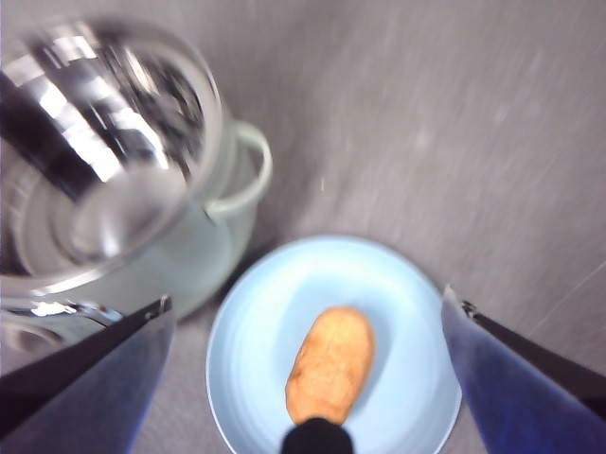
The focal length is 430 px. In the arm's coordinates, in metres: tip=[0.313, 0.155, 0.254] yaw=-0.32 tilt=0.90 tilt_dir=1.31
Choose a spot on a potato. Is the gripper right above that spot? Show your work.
Potato: at (331, 363)
Spot straight below the gripper: (324, 398)
Gap right in the picture: about 0.005 m
Gap up in the picture: about 0.022 m
Picture right, in the arm's axes = (cos(yaw), sin(yaw)) = (cos(-0.32), sin(-0.32)) = (0.949, -0.315)
Picture up, in the arm's axes = (-sin(yaw), cos(yaw)) = (0.315, 0.949)
Move = gap right * picture right + gap up * picture up = 0.005 * (0.949, -0.315) + 0.022 * (0.315, 0.949) = (0.012, 0.019) m
Goal = tip + move = (0.313, 0.155) + (0.012, 0.019) = (0.325, 0.174) m
Distance to move = sqrt(0.012^2 + 0.019^2) = 0.022 m
Lined up (within 0.02 m)? 0.022 >= 0.02, so no
